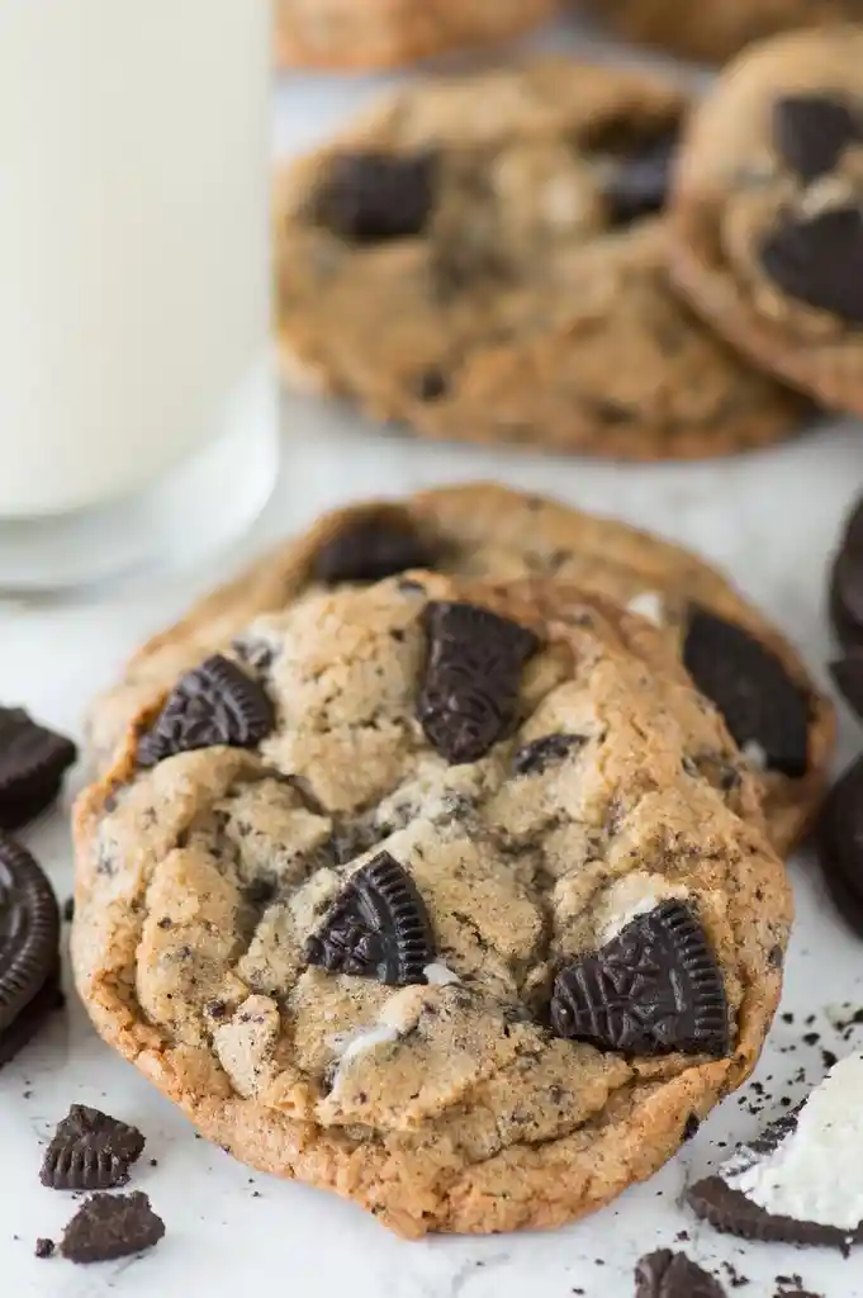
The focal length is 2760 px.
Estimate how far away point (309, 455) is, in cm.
42.2
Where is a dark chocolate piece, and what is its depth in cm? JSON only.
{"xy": [646, 989], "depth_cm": 30.8}
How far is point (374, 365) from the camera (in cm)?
41.6
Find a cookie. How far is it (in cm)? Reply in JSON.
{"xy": [526, 552], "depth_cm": 37.6}
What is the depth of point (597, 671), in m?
0.33
